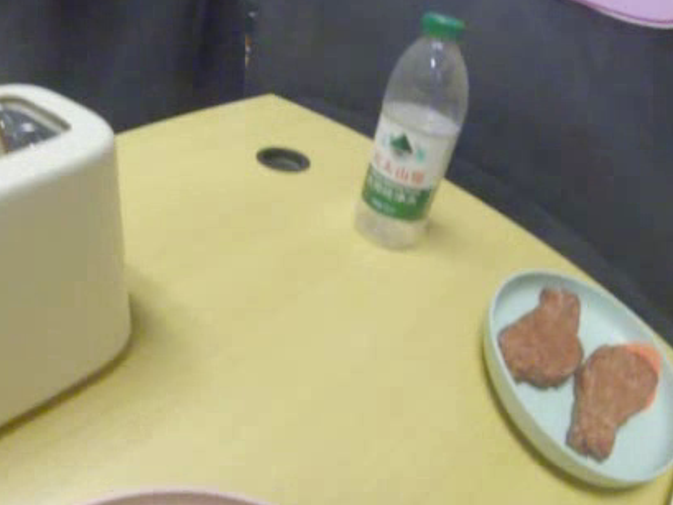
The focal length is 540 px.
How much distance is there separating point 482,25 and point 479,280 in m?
0.336

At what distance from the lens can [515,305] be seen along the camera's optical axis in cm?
42.6

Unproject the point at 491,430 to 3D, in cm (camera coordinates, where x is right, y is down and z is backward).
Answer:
(11.2, 12.7, -34.0)

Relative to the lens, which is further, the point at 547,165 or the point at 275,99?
the point at 275,99

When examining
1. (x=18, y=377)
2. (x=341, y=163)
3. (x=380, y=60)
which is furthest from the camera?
(x=380, y=60)

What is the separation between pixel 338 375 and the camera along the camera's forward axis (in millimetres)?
344

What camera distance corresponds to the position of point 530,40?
52.0 centimetres

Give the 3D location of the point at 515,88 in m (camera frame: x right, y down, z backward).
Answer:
(0.215, -0.218, -0.565)

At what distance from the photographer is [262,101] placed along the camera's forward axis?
2.273 ft

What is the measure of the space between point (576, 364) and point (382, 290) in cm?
16.9

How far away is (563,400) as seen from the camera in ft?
1.216

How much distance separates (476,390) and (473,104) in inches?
15.72

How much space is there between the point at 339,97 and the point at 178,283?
44.5 cm

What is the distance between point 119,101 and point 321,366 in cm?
54.5

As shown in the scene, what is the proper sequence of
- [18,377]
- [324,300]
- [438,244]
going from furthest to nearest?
[438,244] → [324,300] → [18,377]

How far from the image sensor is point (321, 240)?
458mm

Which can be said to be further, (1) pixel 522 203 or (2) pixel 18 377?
(1) pixel 522 203

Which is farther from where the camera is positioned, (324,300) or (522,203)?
(522,203)

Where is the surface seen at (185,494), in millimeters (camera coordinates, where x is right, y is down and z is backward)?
(-63, 123, -210)

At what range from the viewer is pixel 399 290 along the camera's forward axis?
0.430m

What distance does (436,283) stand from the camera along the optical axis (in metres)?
0.448

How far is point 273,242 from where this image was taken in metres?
0.440

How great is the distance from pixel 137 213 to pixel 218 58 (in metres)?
0.439
